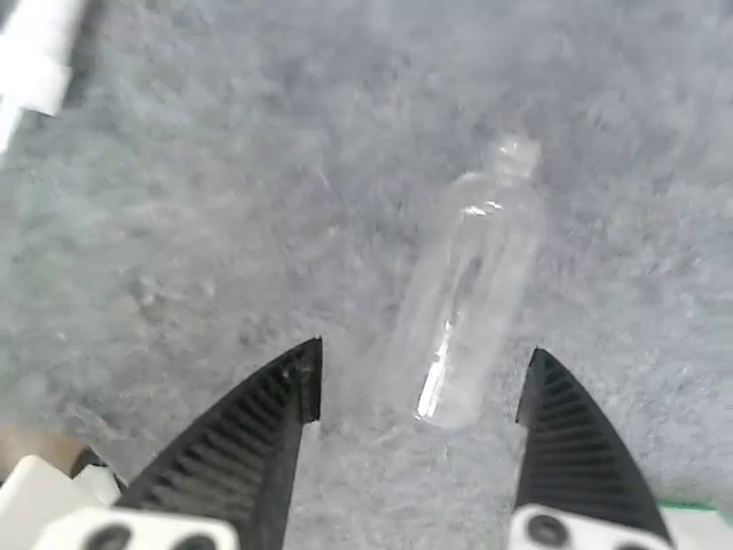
Q1. The bottle at (482, 243) — real length?
A) 21.2 centimeters
B) 13.3 centimeters
A1. B

Q2. For this image, determine the depth of the bottle at (482, 243).
A) 22.5 centimeters
B) 11.0 centimeters
C) 46.0 centimeters
D) 5.4 centimeters
A2. A

